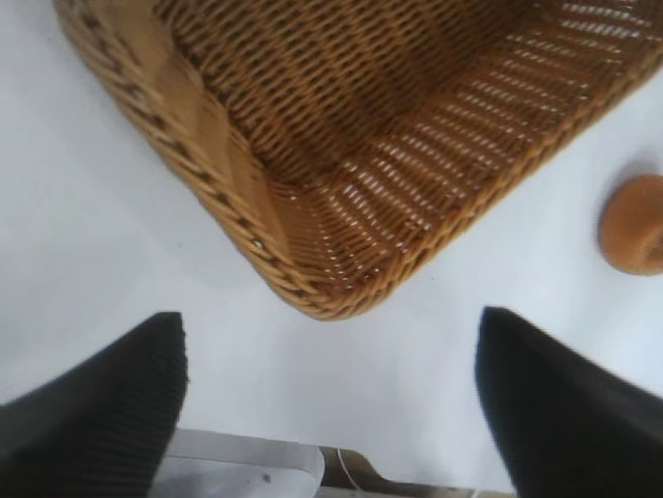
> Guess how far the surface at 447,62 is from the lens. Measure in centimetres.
32.1 centimetres
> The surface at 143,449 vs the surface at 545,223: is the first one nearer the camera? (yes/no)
Yes
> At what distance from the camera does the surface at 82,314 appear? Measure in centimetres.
28.3 centimetres
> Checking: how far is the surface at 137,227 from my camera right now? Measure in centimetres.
27.8 centimetres
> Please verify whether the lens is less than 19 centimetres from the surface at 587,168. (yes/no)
No
